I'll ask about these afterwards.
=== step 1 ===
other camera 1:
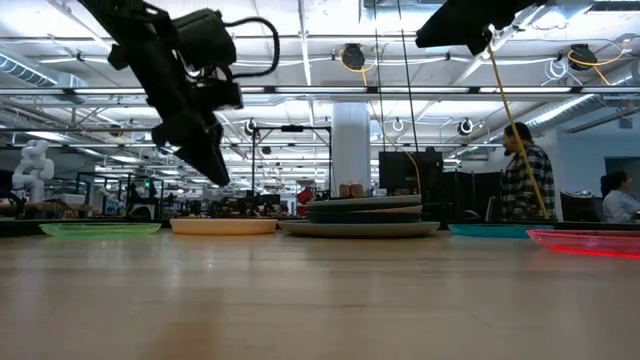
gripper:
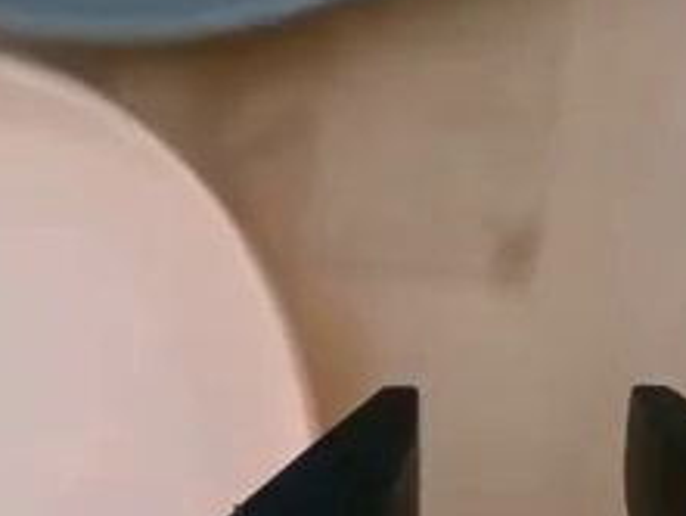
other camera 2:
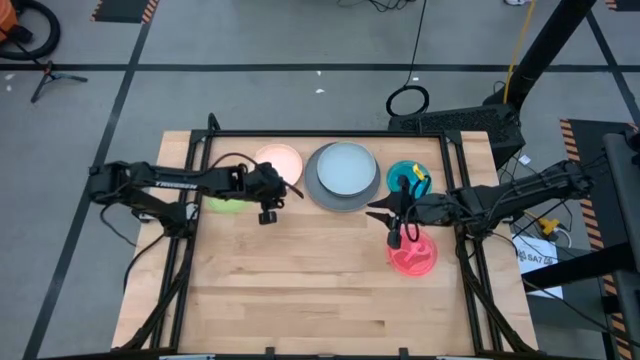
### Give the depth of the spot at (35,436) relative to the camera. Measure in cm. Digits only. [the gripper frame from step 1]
20.9

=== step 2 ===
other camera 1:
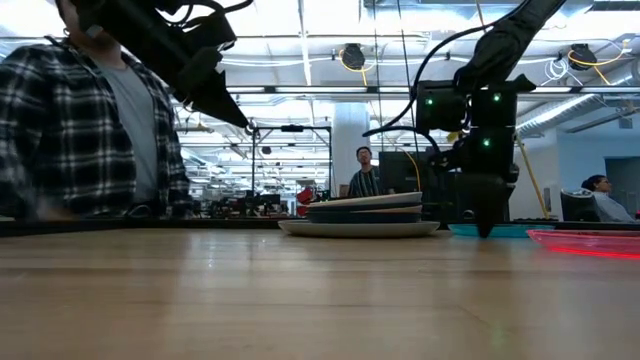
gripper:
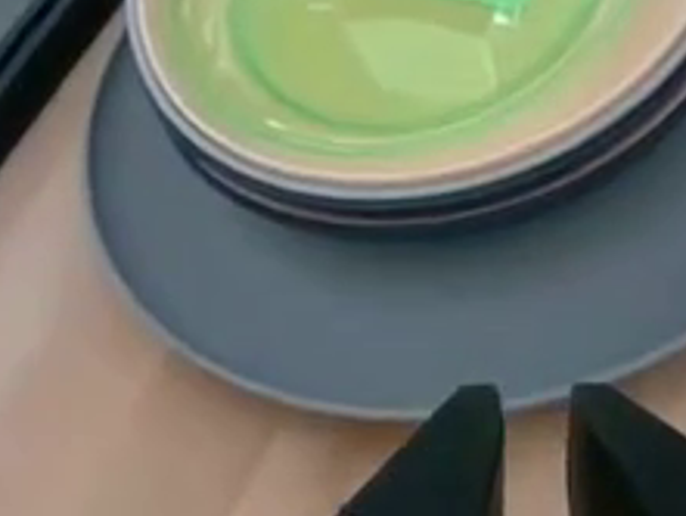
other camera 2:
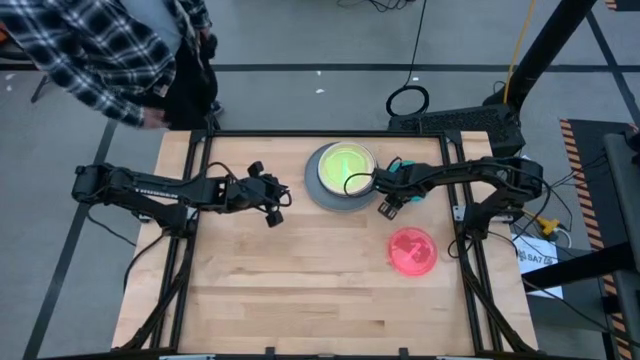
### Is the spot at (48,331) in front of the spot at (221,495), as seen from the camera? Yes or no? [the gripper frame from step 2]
no

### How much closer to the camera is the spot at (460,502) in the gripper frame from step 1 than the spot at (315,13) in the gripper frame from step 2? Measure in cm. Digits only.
14.7

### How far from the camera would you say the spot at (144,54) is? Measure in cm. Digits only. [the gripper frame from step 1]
21.7

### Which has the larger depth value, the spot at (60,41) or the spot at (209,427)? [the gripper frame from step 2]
spot at (60,41)

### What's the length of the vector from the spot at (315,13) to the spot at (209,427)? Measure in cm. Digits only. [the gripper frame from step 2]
13.4

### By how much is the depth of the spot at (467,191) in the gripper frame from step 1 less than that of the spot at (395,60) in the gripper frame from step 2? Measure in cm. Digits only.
12.0

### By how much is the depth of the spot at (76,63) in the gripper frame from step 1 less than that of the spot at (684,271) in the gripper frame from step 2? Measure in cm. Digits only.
4.7

